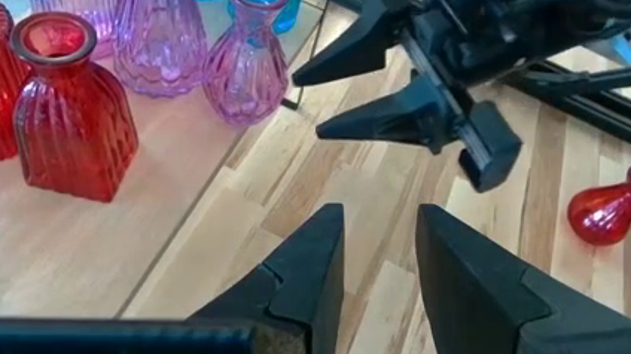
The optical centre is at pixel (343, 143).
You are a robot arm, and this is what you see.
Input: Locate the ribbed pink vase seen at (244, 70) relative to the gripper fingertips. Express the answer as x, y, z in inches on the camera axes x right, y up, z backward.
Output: (-3.0, 2.7, -8.8)
